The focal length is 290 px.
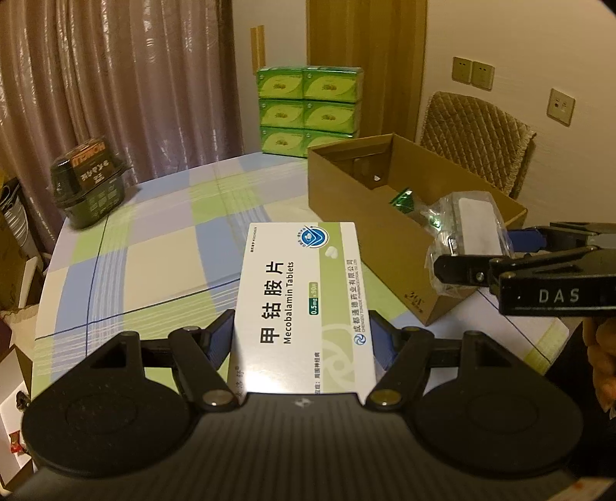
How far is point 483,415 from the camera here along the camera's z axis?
4.6 cm

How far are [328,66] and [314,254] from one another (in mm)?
638

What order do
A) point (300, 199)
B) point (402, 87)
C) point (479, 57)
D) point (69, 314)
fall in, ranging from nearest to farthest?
point (69, 314) < point (300, 199) < point (479, 57) < point (402, 87)

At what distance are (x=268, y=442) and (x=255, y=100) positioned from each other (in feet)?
4.446

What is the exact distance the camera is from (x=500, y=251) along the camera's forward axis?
186 mm

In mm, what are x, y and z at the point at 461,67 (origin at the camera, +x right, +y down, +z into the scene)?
(548, -616, 740)

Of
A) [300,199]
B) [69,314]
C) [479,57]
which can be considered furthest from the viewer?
[479,57]

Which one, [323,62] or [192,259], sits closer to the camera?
[192,259]

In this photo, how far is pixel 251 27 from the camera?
0.940 meters

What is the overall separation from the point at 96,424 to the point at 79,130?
1.582 meters

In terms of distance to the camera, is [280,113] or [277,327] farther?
[280,113]

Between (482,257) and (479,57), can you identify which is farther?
(479,57)

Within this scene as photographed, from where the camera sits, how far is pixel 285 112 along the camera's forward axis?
69.7cm

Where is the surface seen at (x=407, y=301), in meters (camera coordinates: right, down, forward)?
(0.145, 0.077, 0.373)

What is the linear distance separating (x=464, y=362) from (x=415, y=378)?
1.8cm

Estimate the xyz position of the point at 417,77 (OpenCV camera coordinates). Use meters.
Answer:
(0.439, -0.640, 0.898)

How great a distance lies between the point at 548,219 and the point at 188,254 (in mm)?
991

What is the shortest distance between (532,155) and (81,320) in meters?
1.171

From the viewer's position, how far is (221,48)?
3.935 feet

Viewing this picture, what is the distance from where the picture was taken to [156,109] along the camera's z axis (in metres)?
1.256

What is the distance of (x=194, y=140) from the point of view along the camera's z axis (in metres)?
1.461

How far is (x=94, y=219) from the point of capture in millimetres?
542

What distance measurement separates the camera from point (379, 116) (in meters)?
0.935
